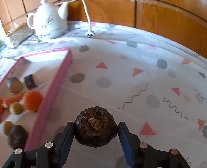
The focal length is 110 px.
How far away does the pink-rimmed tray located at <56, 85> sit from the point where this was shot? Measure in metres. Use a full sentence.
The distance between the lens and the pink-rimmed tray located at <56, 85> is 0.191 m.
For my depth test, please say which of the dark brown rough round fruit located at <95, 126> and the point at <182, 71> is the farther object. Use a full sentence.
Of the dark brown rough round fruit located at <95, 126> and the point at <182, 71>, the one sitting further away is the point at <182, 71>.
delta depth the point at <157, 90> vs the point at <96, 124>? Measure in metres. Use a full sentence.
The depth of the point at <157, 90> exceeds that of the point at <96, 124> by 0.103 m.
